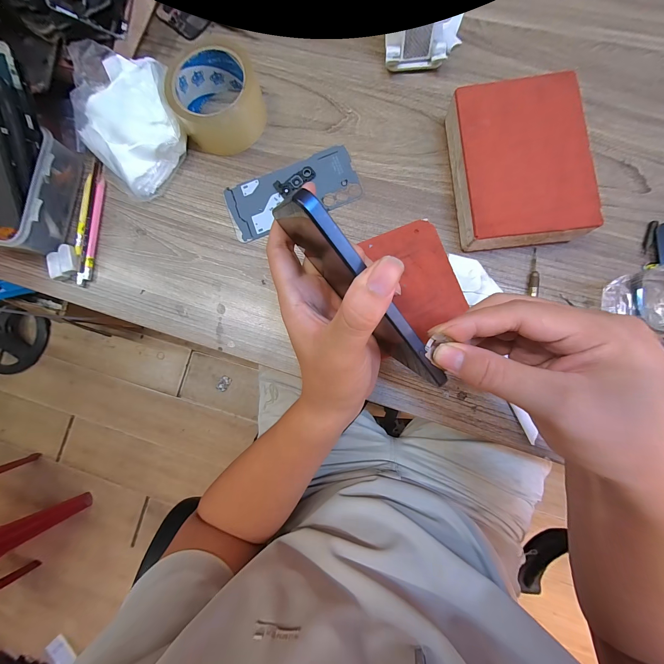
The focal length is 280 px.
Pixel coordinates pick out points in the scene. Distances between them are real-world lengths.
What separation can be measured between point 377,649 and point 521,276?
0.350 meters

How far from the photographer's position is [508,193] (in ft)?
0.881

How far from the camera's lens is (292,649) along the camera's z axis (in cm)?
19.3

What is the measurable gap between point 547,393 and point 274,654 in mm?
243

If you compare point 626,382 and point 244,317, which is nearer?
point 626,382

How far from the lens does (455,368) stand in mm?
178

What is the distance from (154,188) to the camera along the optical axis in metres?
0.335

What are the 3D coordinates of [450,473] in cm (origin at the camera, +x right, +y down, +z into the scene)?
(18.2, 21.8, 43.1)

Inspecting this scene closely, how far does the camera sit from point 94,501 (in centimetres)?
104.8

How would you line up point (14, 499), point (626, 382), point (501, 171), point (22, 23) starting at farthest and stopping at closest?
point (14, 499)
point (22, 23)
point (501, 171)
point (626, 382)

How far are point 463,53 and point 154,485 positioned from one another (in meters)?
1.402

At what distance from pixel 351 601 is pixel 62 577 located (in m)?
1.330

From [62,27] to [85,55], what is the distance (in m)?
0.048

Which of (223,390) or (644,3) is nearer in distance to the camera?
(644,3)

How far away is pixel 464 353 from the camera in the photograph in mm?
175

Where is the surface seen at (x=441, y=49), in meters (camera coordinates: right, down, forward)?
(0.121, -0.314, 0.311)

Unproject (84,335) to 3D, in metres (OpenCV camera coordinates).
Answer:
(-0.981, 0.013, 1.108)

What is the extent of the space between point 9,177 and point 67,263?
0.091 m

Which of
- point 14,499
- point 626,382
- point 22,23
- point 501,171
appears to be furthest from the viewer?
point 14,499

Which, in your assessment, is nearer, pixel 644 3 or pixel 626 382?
pixel 626 382

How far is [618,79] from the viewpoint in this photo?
0.310 metres

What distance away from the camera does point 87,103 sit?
0.315m

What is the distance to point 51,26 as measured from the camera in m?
0.315
